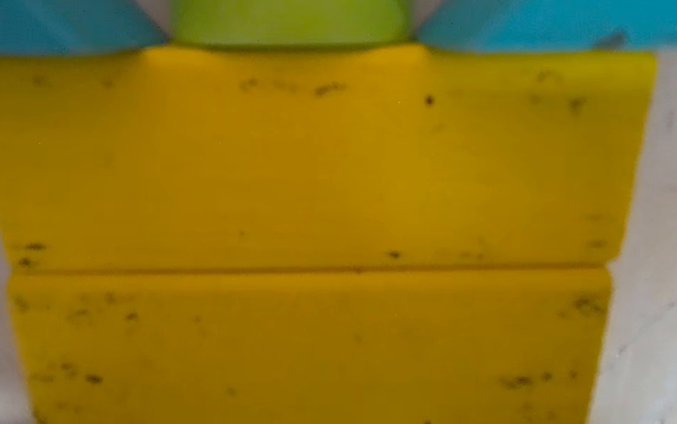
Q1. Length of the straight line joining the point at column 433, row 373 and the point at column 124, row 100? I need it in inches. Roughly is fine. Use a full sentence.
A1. The vector from the point at column 433, row 373 to the point at column 124, row 100 has a length of 2 in.

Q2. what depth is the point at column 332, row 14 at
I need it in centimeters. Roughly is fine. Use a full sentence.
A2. The point at column 332, row 14 is at a depth of 6 cm.

